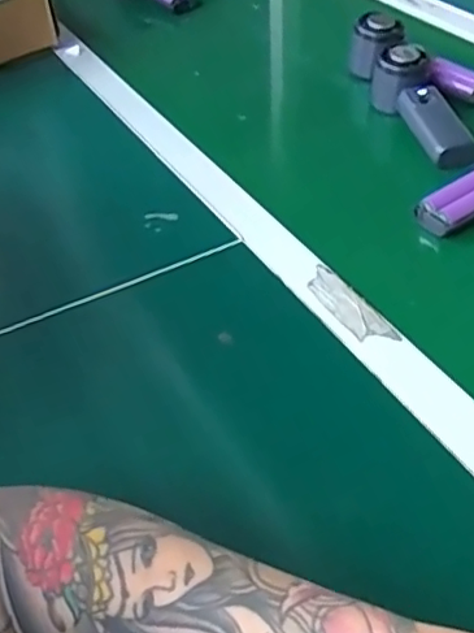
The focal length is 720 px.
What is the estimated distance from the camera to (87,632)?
31.8 centimetres

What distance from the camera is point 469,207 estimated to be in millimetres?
611

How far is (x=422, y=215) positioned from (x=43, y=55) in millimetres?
558

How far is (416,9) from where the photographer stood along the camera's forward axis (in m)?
1.02

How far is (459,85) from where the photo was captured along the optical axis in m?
0.77

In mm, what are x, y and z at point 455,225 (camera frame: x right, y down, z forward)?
(180, -74, 604)

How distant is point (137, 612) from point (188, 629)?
0.080 ft

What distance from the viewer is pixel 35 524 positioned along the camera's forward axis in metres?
0.33

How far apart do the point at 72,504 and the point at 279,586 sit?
0.10m

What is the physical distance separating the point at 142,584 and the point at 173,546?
0.02m

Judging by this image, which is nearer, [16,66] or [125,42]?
[16,66]

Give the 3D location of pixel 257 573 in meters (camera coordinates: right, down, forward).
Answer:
(0.009, 0.117, 0.321)

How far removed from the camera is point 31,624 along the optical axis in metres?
0.32

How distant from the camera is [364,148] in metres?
0.92

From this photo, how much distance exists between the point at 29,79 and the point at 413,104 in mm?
453

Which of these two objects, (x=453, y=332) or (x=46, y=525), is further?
(x=453, y=332)

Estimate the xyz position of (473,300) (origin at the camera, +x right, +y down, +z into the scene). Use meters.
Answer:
(0.263, -0.016, 0.811)

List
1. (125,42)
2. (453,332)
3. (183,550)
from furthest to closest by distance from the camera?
(125,42) > (453,332) > (183,550)

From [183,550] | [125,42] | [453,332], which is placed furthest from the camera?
[125,42]

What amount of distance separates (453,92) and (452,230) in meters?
0.23

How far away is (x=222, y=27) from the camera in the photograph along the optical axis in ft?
3.66

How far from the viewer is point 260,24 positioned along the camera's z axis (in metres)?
1.08
